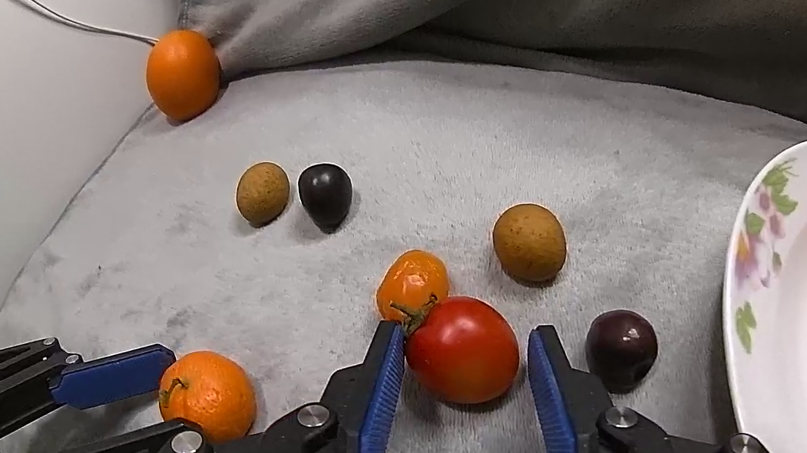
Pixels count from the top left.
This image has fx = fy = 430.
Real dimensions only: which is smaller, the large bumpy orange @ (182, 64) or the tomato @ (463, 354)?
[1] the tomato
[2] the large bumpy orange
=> [1]
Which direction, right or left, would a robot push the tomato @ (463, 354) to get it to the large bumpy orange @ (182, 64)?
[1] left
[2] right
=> [1]
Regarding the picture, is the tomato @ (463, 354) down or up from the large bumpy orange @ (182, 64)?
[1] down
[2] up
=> [1]
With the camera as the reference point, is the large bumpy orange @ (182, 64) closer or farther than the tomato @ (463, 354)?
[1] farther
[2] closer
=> [1]
